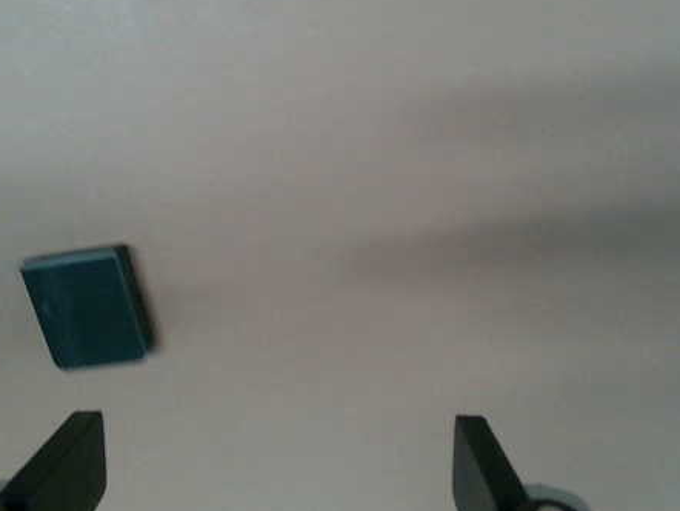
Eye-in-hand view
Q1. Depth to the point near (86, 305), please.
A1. roughly 0.401 meters

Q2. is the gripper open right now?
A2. Yes, it's open.

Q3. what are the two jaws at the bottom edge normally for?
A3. They close together to grip and hold objects.

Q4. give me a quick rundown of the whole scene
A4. A dark teal, flat block-like object with rounded corners sits on the left of a plain pale surface. Two black gripper fingers poke in from the bottom edge with nothing between them. Soft shadows fall across the right side, and the rest of the surface is empty.

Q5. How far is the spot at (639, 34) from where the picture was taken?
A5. roughly 0.327 meters

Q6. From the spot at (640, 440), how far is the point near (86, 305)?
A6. roughly 0.390 meters

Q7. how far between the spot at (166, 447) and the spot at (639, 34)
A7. roughly 0.423 meters

